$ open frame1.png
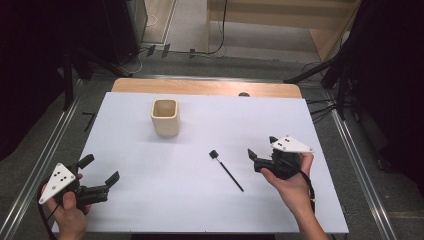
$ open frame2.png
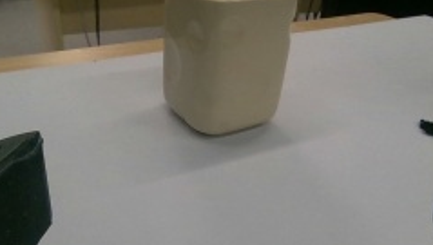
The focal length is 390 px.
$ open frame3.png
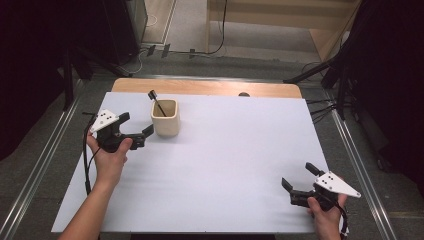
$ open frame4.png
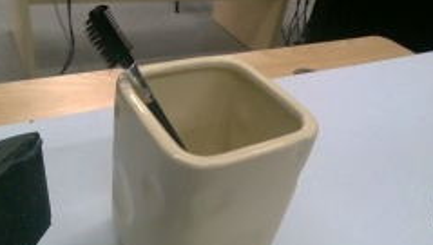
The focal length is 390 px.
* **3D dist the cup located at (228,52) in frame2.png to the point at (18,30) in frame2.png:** 2739 millimeters.
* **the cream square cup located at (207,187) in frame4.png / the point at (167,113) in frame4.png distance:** 80 millimeters.
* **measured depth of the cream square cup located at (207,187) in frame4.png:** 158 millimeters.
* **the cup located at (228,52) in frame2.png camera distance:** 272 millimeters.
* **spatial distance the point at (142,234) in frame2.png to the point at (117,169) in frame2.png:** 64 millimeters.
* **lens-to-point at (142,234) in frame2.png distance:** 217 millimeters.
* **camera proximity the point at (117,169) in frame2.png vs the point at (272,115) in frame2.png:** The point at (117,169) in frame2.png.
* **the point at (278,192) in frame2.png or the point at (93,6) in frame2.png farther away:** The point at (93,6) in frame2.png.
